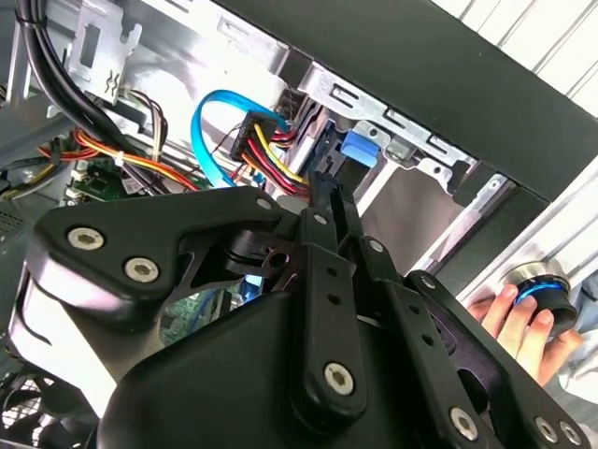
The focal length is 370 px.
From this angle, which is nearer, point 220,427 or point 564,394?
point 220,427

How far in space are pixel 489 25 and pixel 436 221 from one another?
0.621 feet

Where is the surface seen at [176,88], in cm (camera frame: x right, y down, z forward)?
(-10.1, -11.1, 30.5)

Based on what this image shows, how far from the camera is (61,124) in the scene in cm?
26.4

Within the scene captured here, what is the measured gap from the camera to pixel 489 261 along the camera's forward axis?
178 millimetres

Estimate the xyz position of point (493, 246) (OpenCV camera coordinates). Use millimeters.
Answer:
(92, 11, 173)

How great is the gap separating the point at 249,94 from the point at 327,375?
0.279 meters

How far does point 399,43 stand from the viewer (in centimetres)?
13.0

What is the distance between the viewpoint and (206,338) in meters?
0.069

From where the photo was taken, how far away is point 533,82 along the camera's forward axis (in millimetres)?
136

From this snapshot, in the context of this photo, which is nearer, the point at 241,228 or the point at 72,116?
the point at 241,228

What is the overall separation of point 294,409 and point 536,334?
0.379 meters

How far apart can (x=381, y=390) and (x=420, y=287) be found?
50 millimetres

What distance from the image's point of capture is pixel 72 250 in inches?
2.66

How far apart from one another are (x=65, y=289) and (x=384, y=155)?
139 millimetres

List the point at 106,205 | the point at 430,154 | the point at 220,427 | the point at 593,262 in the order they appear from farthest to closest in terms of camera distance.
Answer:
the point at 593,262 → the point at 430,154 → the point at 106,205 → the point at 220,427

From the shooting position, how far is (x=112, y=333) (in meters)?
0.069

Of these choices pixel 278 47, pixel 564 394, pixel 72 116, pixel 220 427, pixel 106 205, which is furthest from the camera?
pixel 564 394

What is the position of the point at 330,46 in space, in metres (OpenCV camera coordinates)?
(0.011, -0.063, 0.131)

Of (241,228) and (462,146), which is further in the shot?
(462,146)

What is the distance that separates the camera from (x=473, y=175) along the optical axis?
6.34 inches

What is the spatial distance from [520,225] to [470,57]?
0.081 metres

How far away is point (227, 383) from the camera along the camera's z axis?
2.47 inches
